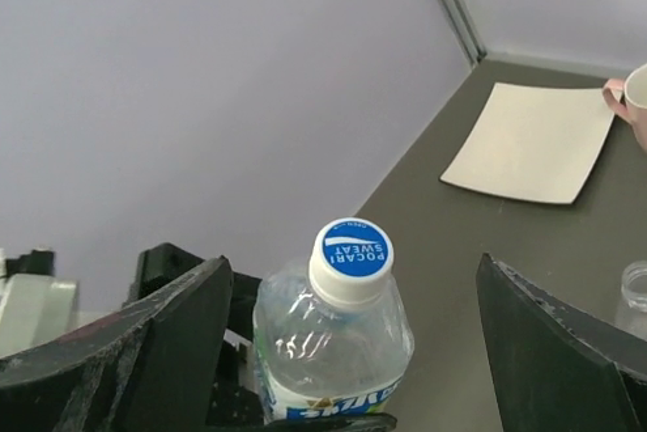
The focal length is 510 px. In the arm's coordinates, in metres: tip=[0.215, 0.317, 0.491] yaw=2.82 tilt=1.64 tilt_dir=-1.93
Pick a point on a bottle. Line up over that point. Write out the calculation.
Bottle: pixel (333, 341)
Where the gripper would land: below the picture
Offset right in the picture ≈ -0.041 m
Offset up in the picture ≈ 0.015 m
Picture right, in the arm's axes = (cos(yaw), sin(yaw)) = (cos(2.82), sin(2.82)) = (-0.949, 0.316)
Picture up, in the arm's axes = (-sin(yaw), cos(yaw)) = (-0.316, -0.949)
Move = offset right × picture right + offset up × picture up = -0.041 × (-0.949, 0.316) + 0.015 × (-0.316, -0.949) = (0.034, -0.027) m
New position = tip + move = (0.215, 0.317) + (0.034, -0.027) = (0.249, 0.290) m
Distance to move = √(0.034² + (-0.027)²) = 0.043 m
Lined up before the move (within 0.02 m)? 0.043 ≥ 0.02, so no
